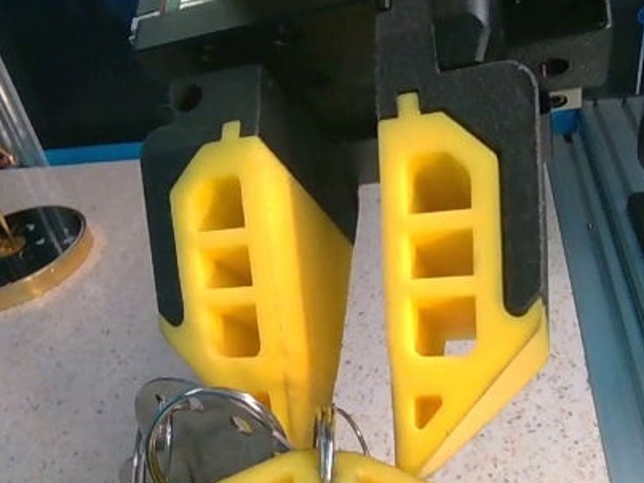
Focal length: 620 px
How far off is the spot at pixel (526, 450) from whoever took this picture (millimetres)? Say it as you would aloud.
Three hundred forty-two millimetres
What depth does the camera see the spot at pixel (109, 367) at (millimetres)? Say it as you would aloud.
Four hundred sixty-one millimetres
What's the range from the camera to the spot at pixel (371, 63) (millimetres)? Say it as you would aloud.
One hundred twenty-four millimetres
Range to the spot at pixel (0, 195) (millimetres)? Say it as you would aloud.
Seven hundred fifty-six millimetres
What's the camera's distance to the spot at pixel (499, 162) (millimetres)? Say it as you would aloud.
Ninety-eight millimetres
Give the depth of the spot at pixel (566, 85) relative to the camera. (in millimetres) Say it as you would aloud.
One hundred thirty-four millimetres
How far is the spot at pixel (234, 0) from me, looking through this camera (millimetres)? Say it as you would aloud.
One hundred twenty millimetres
